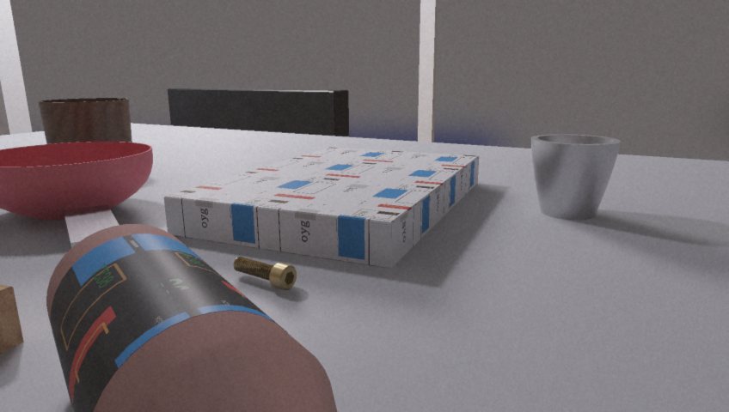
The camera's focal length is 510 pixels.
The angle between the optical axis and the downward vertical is 75°.
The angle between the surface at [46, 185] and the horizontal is 78°.
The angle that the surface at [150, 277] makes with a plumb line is 81°.
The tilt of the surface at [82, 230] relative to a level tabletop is 0°.
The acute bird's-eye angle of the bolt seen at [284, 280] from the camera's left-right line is 34°.
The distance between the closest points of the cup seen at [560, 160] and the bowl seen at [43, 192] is 29 cm.
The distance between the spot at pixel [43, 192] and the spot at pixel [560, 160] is 35 cm.
